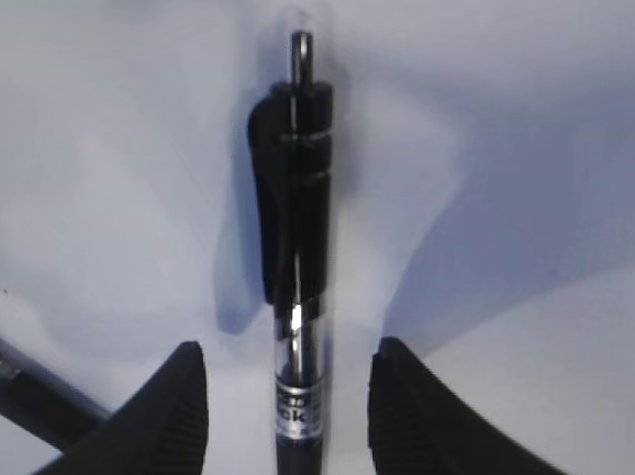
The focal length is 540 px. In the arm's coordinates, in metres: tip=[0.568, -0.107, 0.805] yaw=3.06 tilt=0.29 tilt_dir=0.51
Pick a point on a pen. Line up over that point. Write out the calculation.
Pen: at (290, 121)
Spot straight below the gripper: (283, 355)
Error right in the picture ~ 0.000 m
Error up in the picture ~ 0.053 m
Picture right, in the arm's axes = (cos(yaw), sin(yaw)) = (cos(3.06), sin(3.06)) = (-0.997, 0.082)
Picture up, in the arm's axes = (-sin(yaw), cos(yaw)) = (-0.082, -0.997)
Move = error right * picture right + error up * picture up = 0.000 * (-0.997, 0.082) + 0.053 * (-0.082, -0.997) = (-0.004, -0.053) m
Target = tip + move = (0.568, -0.107) + (-0.004, -0.053) = (0.564, -0.160) m
Length of the move = sqrt((-0.004)**2 + (-0.053)**2) = 0.053 m
Lined up to begin with (within 0.02 m)? 0.053 >= 0.02, so no
